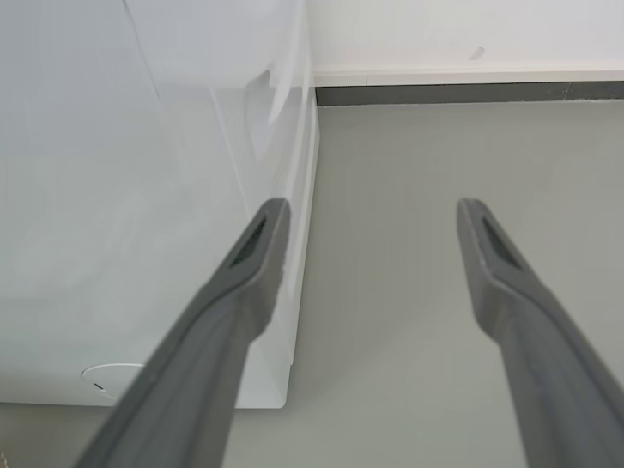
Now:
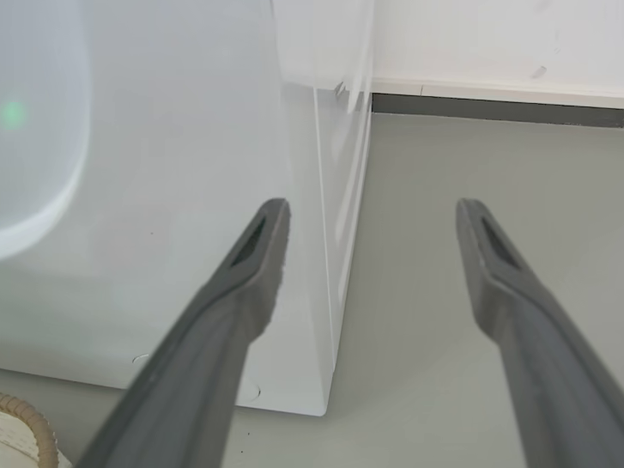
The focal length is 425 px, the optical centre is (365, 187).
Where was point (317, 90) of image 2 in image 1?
[215, 90]
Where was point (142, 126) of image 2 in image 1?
[29, 135]
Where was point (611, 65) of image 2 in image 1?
[544, 41]
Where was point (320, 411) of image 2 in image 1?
[279, 404]
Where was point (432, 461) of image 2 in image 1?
[393, 438]
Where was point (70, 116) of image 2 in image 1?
out of view
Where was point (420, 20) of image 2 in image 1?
[355, 11]
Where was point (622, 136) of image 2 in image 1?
[563, 108]
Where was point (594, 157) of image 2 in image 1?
[537, 131]
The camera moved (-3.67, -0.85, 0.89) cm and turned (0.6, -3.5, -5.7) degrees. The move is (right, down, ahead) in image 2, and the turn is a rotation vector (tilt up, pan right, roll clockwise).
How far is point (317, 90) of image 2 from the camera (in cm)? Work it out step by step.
Match in image 1: (215, 90)
Lens distortion: small
Corrected for the turn = (215, 90) rotated by (-0.6, 3.5, 5.7) degrees = (254, 84)
Shift in x = 254 - 317 = -63 px
Pixels from centre = 254 - 365 = -111 px
Depth = (focal length · move right - pixels from centre · move ahead) / shift = (425 · (-3.67) - (-111) · 0.89) / (-63) = (-1559.75 - (-98.79)) / (-63) = -1460.96 / (-63) = 23.2 cm
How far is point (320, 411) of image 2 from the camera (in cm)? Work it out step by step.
Match in image 1: (279, 404)
Lens distortion: small
Corrected for the turn = (279, 404) rotated by (-0.6, 3.5, 5.7) degrees = (284, 399)
Shift in x = 284 - 320 = -36 px
Pixels from centre = 284 - 365 = -81 px
Depth = (focal length · move right - pixels from centre · move ahead) / shift = (425 · (-3.67) - (-81) · 0.89) / (-36) = (-1559.75 - (-72.09)) / (-36) = -1487.66 / (-36) = 41.3 cm
